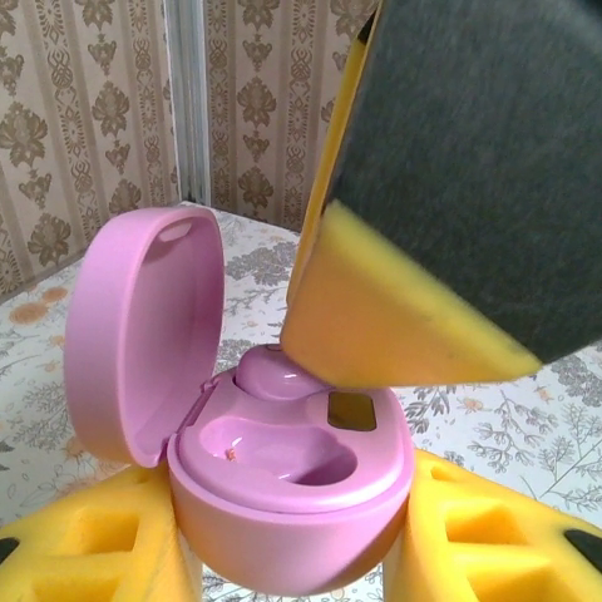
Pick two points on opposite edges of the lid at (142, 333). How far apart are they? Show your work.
Real span ~ 3.6 cm
Edges: (124, 461), (160, 209)
Span in the image = sqrt((160 - 124)**2 + (461 - 209)**2) = 255 px
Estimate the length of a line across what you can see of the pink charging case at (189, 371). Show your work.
Real span ~ 5.8 cm
Edges: (82, 264), (380, 561)
Span in the image = sqrt((380 - 82)**2 + (561 - 264)**2) = 421 px
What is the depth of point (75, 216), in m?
0.67
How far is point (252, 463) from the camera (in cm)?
8.1
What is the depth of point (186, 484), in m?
0.07
